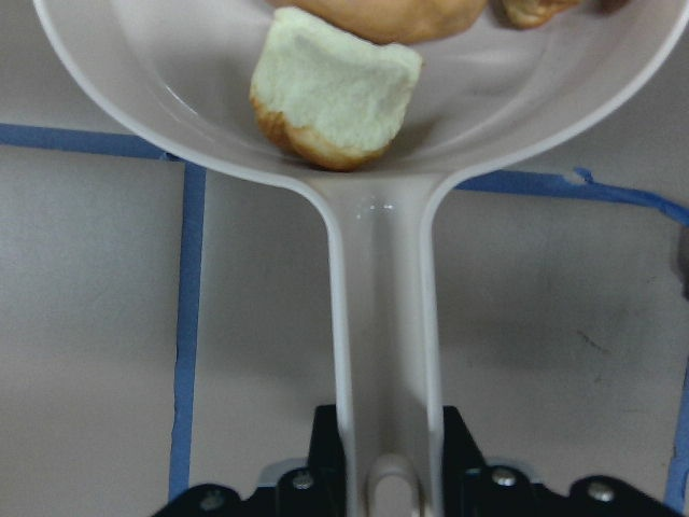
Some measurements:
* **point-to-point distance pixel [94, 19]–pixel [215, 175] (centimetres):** 7.9
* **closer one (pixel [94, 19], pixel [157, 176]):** pixel [94, 19]
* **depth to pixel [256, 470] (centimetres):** 24.3
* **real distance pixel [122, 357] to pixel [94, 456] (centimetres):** 5.3
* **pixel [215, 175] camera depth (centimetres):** 23.2
